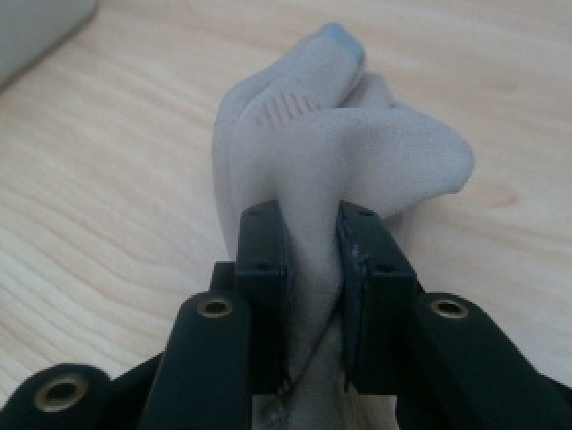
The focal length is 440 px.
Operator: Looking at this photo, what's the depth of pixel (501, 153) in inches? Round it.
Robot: 8
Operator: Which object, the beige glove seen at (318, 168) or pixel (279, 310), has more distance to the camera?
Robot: beige glove seen at (318, 168)
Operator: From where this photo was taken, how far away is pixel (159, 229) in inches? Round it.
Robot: 7
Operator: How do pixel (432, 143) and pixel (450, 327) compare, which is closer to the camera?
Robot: pixel (450, 327)
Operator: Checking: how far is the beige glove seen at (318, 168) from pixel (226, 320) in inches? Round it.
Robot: 2
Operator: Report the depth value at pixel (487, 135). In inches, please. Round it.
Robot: 8
